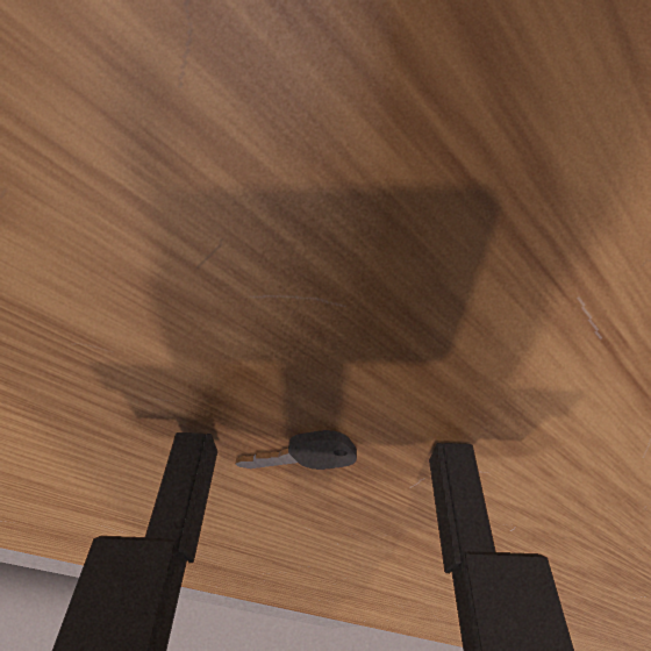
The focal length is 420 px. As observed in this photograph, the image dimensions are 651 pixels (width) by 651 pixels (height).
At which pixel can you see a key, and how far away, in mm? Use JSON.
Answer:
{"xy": [308, 452], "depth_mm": 124}

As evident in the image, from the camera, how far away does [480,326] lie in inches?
3.31

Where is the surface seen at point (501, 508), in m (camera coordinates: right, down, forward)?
(0.065, 0.068, 0.156)

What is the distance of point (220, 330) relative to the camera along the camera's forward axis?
0.293ft

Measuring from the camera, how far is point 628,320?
0.081m

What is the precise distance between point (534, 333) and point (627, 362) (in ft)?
0.078

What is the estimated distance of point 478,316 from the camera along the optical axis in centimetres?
8.2

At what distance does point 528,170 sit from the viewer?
0.060 m

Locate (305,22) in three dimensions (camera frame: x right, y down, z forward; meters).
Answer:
(-0.002, -0.035, 0.048)

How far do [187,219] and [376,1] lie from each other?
0.132ft

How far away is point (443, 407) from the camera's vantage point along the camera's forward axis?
107 mm

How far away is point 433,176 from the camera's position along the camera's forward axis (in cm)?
6.1

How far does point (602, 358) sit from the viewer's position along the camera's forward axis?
0.089 metres
